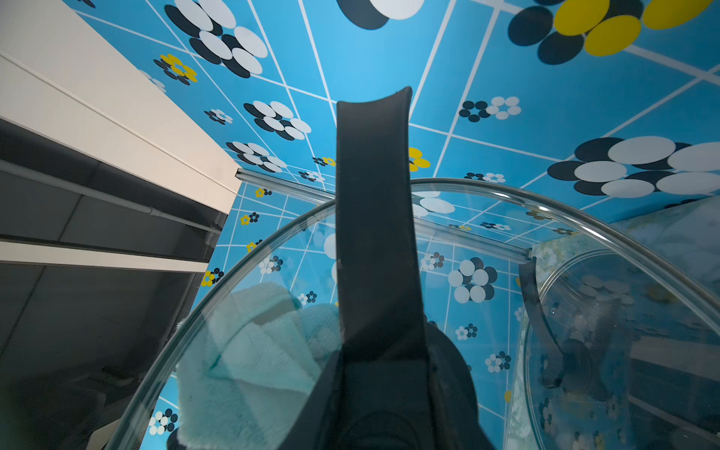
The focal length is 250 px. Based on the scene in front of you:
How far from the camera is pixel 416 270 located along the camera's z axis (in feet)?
0.307

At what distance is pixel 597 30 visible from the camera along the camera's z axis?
20.2cm

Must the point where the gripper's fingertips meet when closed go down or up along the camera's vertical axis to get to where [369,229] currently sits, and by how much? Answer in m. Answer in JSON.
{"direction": "up", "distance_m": 0.047}

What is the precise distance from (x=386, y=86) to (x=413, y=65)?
5.2 cm

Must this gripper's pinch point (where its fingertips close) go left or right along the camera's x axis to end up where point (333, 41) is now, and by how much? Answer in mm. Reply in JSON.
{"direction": "left", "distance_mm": 48}

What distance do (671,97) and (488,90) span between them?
0.525 ft

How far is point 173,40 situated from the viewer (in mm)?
382

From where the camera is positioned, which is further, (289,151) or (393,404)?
(289,151)

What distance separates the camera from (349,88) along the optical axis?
354 millimetres

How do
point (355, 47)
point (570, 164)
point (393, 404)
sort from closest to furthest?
point (393, 404) → point (355, 47) → point (570, 164)

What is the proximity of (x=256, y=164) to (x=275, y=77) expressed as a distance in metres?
0.493

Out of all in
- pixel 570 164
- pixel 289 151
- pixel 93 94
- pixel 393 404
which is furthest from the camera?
pixel 93 94

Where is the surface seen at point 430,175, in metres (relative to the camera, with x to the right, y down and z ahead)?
(0.117, -0.086, 0.521)

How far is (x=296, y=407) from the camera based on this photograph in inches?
4.34

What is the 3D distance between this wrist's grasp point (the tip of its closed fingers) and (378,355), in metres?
0.011

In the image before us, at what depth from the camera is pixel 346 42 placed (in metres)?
0.286

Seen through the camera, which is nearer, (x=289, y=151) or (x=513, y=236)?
(x=289, y=151)

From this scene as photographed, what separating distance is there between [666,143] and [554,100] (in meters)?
0.137

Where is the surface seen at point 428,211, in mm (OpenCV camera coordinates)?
(154, -23, 714)

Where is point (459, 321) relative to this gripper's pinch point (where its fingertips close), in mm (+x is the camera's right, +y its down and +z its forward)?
(252, 231, 652)

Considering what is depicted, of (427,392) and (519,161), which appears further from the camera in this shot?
(519,161)

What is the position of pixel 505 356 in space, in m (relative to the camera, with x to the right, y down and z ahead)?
(0.363, 0.353, 0.697)

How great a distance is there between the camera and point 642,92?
237mm

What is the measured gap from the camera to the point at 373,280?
95 mm

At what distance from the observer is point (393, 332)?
0.088m

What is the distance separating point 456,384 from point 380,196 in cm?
6.5

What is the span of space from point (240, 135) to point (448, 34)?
575mm
